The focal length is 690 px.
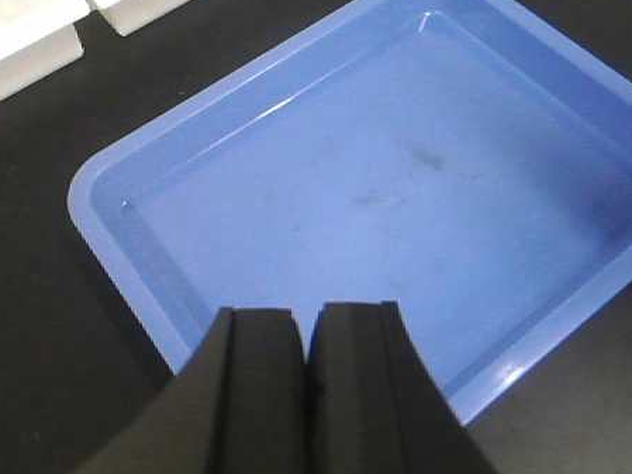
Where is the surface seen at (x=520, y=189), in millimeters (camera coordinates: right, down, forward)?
(130, -31, 442)

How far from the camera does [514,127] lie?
466 mm

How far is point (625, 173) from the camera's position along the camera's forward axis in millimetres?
444

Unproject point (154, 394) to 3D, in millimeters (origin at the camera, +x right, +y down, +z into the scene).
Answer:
(-90, 87, 397)

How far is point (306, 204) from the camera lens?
0.45 meters

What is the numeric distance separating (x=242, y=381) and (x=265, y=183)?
0.36m

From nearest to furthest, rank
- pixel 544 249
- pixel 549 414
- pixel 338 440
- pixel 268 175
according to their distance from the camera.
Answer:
pixel 338 440 → pixel 549 414 → pixel 544 249 → pixel 268 175

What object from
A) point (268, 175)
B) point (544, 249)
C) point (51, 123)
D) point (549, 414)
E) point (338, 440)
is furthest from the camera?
point (51, 123)

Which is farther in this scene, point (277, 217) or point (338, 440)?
point (277, 217)

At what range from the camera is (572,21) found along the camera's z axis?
0.51 meters

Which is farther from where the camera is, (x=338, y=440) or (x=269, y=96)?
(x=269, y=96)

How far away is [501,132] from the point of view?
0.47 m

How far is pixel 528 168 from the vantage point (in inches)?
17.69

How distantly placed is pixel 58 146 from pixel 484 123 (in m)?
0.30

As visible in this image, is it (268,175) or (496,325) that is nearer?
(496,325)

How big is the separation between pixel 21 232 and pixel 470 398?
295 millimetres

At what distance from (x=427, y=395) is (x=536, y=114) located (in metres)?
0.41

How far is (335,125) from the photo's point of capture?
474 millimetres

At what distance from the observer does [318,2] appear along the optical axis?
535 mm

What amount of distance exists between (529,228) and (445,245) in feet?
0.17

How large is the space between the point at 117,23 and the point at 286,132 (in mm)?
162

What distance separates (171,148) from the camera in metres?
0.45

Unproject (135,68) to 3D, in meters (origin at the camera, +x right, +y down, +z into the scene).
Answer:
(-0.135, -0.127, 0.512)
